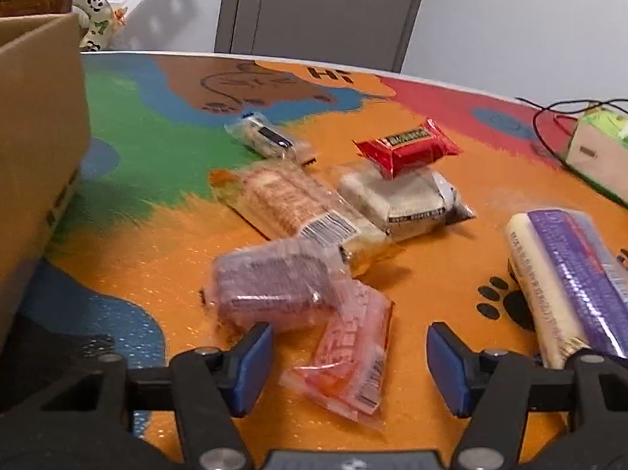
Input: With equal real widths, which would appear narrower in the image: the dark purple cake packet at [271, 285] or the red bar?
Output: the red bar
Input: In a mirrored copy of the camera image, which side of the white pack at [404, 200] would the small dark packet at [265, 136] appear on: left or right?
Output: right
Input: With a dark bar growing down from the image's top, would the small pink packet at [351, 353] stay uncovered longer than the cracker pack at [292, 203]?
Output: yes
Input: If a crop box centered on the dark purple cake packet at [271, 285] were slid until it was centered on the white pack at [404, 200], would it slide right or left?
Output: right
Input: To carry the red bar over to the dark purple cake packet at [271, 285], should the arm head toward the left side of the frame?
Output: yes
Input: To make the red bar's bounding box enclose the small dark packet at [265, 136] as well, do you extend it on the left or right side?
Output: left
